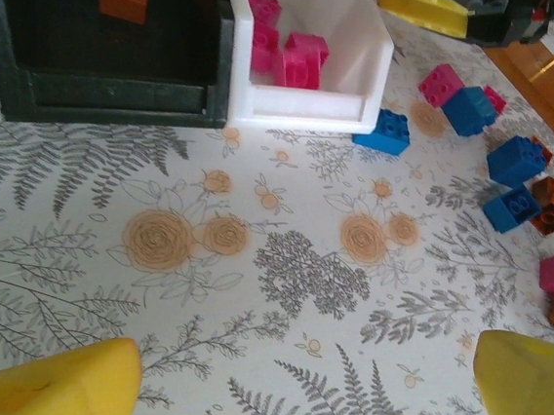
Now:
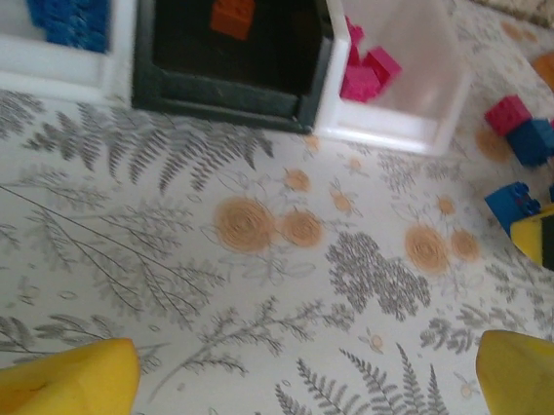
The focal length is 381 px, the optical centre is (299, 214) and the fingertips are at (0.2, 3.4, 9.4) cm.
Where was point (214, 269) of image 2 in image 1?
[126, 295]
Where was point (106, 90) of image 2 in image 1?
out of view
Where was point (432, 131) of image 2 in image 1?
[358, 108]
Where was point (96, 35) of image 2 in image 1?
out of view
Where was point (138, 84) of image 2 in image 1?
[3, 92]
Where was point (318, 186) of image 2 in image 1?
[241, 185]
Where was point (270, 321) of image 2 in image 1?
[195, 343]
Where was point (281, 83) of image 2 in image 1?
[189, 72]
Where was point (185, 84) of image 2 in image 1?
[66, 86]
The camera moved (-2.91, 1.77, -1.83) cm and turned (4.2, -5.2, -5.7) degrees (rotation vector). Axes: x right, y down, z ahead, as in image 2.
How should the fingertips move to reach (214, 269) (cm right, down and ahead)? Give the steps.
Match in image 1: (126, 295)
Lens distortion: small
Corrected for the turn = (126, 295) rotated by (-4.2, 5.2, 5.7) degrees = (155, 305)
Disparity in x = 155 - 214 = -59 px
Pixels from centre = 155 - 299 = -144 px
Depth = (focal length · move right - pixels from centre · move ahead) / disparity = (381 · (-2.91) - (-144) · (-1.83)) / (-59) = (-1108.71 - 263.52) / (-59) = -1372.23 / (-59) = 23.3 cm
Right of the camera = (x - centre x) · depth / focal length = (214 - 299) · 23.3 / 381 = -5.2 cm
Down from the camera = (y - centre y) · depth / focal length = (269 - 214) · 23.3 / 381 = 3.4 cm
From the fingertips = (right, down, depth) - fingertips = (-5.2, 3.4, 23.3) - (0.2, 3.4, 9.4) = (-5.4, 0.0, 13.9) cm
If I closed now, would that point be between the fingertips? no
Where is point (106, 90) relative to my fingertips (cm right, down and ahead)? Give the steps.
Match in image 1: out of view, so can't triangulate
Depth by eye ≈ 22.0 cm
Right of the camera ≈ -11.3 cm
Down from the camera ≈ -7.3 cm
From the fingertips = (right, down, depth) - fingertips = (-11.3, -7.3, 22.0) - (0.2, 3.4, 9.4) = (-11.5, -10.7, 12.6) cm
If I closed now, would that point be between the fingertips? no
